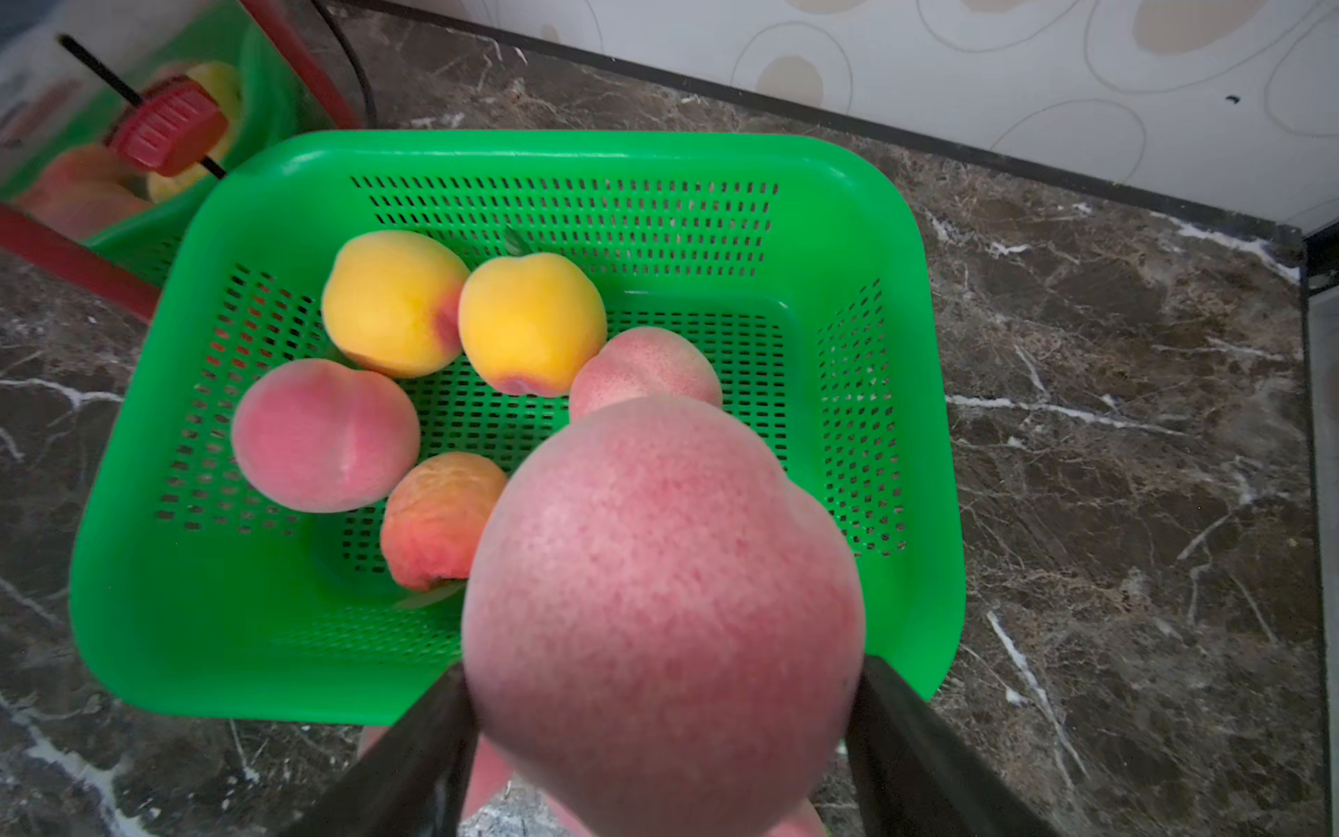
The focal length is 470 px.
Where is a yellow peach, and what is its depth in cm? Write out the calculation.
Pixel: (532, 306)
Endpoints: (459, 325), (606, 325)
Apparent size = 606 - 459 = 147 px
True size ~ 7.9 cm
Distance from the camera = focal length * true size / apparent size = 470 * 7.9 / 147 = 25.3 cm
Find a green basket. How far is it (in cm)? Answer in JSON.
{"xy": [750, 242], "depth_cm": 29.5}
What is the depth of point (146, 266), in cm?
24.6
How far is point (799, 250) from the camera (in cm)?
28.8
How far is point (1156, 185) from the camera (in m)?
0.367
